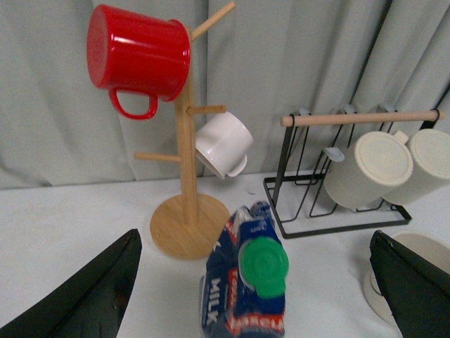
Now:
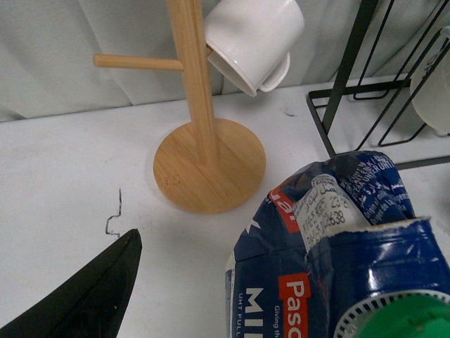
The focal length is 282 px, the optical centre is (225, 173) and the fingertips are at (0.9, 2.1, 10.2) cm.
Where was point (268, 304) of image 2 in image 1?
[223, 285]
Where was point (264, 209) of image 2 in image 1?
[222, 235]
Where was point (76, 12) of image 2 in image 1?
[115, 121]
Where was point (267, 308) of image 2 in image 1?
[222, 287]
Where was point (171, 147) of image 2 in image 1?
[164, 211]
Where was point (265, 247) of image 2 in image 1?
[223, 257]
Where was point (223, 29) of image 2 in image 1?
[206, 140]
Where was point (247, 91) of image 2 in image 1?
[219, 176]
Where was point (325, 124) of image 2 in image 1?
[274, 201]
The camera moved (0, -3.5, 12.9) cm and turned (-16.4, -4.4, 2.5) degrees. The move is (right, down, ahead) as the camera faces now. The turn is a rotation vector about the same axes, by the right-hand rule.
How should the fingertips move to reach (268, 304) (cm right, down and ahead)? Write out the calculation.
Match in image 1: (223, 285)
Lens distortion: small
Corrected for the turn = (223, 285) rotated by (16.4, 4.4, -2.5) degrees = (247, 199)
Disparity in y = 199 - 304 = -105 px
Pixels from centre = 199 - 173 = 26 px
Depth = (focal length × move down - pixels from centre × move ahead) / disparity = (282 × (-3.5) - 26 × 12.9) / (-105) = (-987 - 335.4) / (-105) = -1322.4 / (-105) = 12.6 cm
Right of the camera = (x - centre x) × depth / focal length = (268 - 225) × 12.6 / 282 = 1.9 cm
Down from the camera = (y - centre y) × depth / focal length = (304 - 173) × 12.6 / 282 = 5.9 cm
Offset = (right, down, depth) - fingertips = (1.9, 5.9, 12.6) - (0.9, 2.1, 10.2) = (1.0, 3.8, 2.4) cm
Is that point where the fingertips would close? no
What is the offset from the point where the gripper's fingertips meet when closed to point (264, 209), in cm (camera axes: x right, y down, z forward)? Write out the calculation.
Match in image 1: (222, 235)
Lens distortion: small
Corrected for the turn = (222, 235) rotated by (16.4, 4.4, -2.5) degrees = (245, 153)
Disparity in y = 153 - 209 = -56 px
Pixels from centre = 153 - 173 = -20 px
Depth = (focal length × move down - pixels from centre × move ahead) / disparity = (282 × (-3.5) - (-20) × 12.9) / (-56) = (-987 - (-258)) / (-56) = -729 / (-56) = 13.0 cm
Right of the camera = (x - centre x) × depth / focal length = (264 - 225) × 13.0 / 282 = 1.8 cm
Down from the camera = (y - centre y) × depth / focal length = (209 - 173) × 13.0 / 282 = 1.7 cm
Offset = (right, down, depth) - fingertips = (1.8, 1.7, 13.0) - (0.9, 2.1, 10.2) = (0.9, -0.4, 2.8) cm
Is that point where the fingertips would close? no
